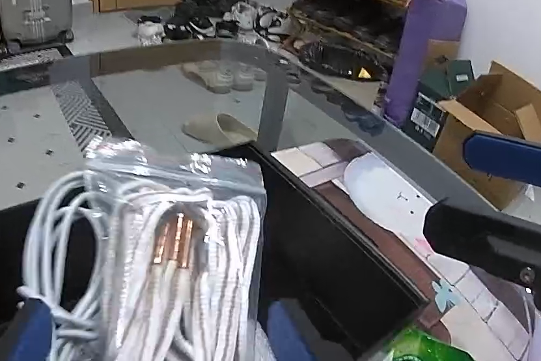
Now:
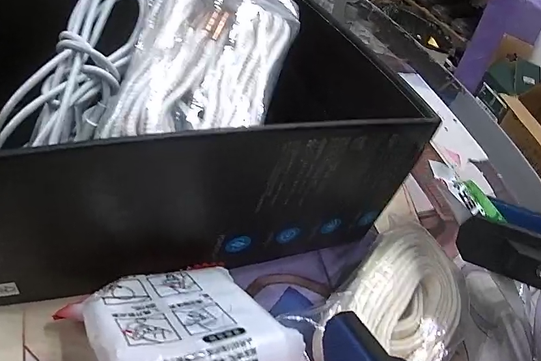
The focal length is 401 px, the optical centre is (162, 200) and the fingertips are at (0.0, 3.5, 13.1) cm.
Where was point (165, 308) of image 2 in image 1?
out of view
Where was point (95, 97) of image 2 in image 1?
[77, 357]
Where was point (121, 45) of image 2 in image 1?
[86, 285]
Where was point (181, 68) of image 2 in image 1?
[159, 319]
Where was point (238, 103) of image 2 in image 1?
[226, 344]
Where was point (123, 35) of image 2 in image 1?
[84, 266]
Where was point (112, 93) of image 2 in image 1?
[93, 351]
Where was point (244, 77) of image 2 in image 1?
[225, 309]
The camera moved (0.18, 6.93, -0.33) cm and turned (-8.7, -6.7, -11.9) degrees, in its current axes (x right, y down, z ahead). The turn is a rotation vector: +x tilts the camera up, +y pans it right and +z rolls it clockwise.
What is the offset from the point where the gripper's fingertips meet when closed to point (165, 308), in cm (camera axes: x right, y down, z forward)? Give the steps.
In image 1: out of view, so can't triangulate
Estimated depth ≈ 11.2 cm
Right of the camera = (x − centre x) × depth ÷ focal length = (165 − 162) × 11.2 ÷ 401 = 0.1 cm
Down from the camera = (y − centre y) × depth ÷ focal length = (308 − 200) × 11.2 ÷ 401 = 3.0 cm
From the fingertips = (right, down, depth) − fingertips = (0.1, 3.0, 11.2) − (0.0, 3.5, 13.1) = (0.1, -0.5, -1.9) cm
If I closed now, would that point be between the fingertips? yes
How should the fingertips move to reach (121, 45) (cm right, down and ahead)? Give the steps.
In image 1: (86, 285)
Lens distortion: small
Corrected for the turn = (86, 285) rotated by (8.7, 6.7, 11.9) degrees = (125, 210)
Parallax in y = 210 − 45 = 165 px
Pixels from centre = 210 − 200 = 10 px
Depth = (focal length × move down − pixels from centre × move ahead) ÷ parallax = (401 × 6.93 − 10 × (-0.33)) ÷ 165 = (2778.93 − (-3.3)) ÷ 165 = 2782.23 ÷ 165 = 16.9 cm
Right of the camera ≈ -1.8 cm
Down from the camera ≈ -6.9 cm
From the fingertips = (right, down, depth) − fingertips = (-1.8, -6.9, 16.9) − (0.0, 3.5, 13.1) = (-1.8, -10.4, 3.8) cm
If I closed now, would that point be between the fingertips? no
